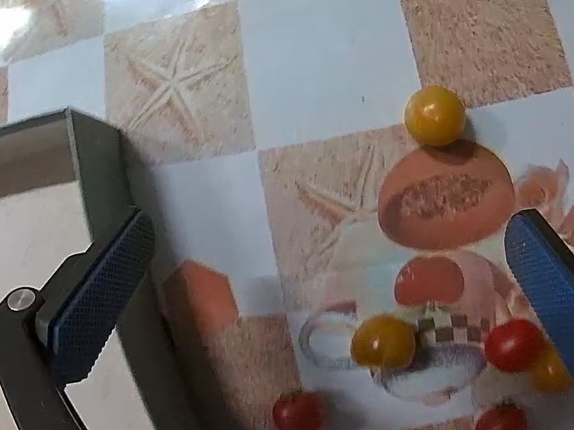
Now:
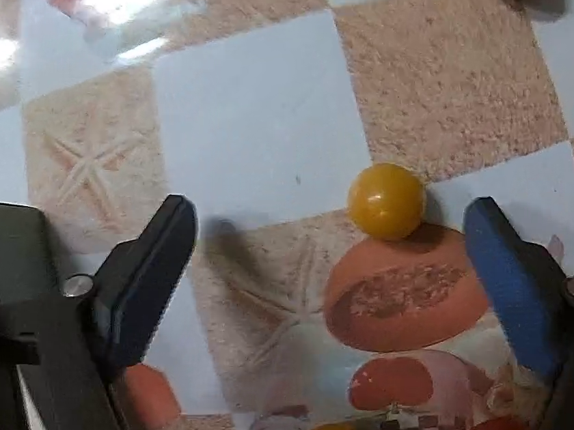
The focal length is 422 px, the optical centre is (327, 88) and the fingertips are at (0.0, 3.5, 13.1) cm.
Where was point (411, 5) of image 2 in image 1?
out of view
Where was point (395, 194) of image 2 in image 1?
[444, 107]
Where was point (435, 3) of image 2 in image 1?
out of view
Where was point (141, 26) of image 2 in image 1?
out of view
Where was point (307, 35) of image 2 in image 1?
out of view
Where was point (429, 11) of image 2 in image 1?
out of view
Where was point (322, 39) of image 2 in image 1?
out of view
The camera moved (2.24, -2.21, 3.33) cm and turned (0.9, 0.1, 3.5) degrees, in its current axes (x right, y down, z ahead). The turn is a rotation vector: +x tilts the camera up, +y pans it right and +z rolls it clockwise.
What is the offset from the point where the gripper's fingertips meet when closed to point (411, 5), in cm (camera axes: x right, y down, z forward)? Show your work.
Same point in image 1: out of view, so can't triangulate
Depth ≈ 13.7 cm
Right of the camera = (x − centre x) × depth / focal length = (411 − 327) × 13.7 / 422 = 2.7 cm
Down from the camera = (y − centre y) × depth / focal length = (5 − 88) × 13.7 / 422 = -2.7 cm
From the fingertips = (right, down, depth) − fingertips = (2.7, -2.7, 13.7) − (0.0, 3.5, 13.1) = (2.7, -6.2, 0.6) cm
Between the fingers? no
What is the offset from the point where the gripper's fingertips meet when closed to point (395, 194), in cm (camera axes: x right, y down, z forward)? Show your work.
Same point in image 1: (444, 107)
Lens distortion: small
Without the rotation = (444, 107) rotated by (-0.9, -0.1, -3.5) degrees = (444, 106)
Shift in y = 106 − 194 = -88 px
Pixels from centre = 106 − 88 = 18 px
Depth = (focal length × move down − pixels from centre × move ahead) / shift = (422 × (-2.21) − 18 × 3.33) / (-88) = (-932.62 − 59.94) / (-88) = -992.56 / (-88) = 11.3 cm
Right of the camera = (x − centre x) × depth / focal length = (395 − 327) × 11.3 / 422 = 1.8 cm
Down from the camera = (y − centre y) × depth / focal length = (194 − 88) × 11.3 / 422 = 2.8 cm
From the fingertips = (right, down, depth) − fingertips = (1.8, 2.8, 11.3) − (0.0, 3.5, 13.1) = (1.8, -0.7, -1.8) cm
Between the fingers? maybe
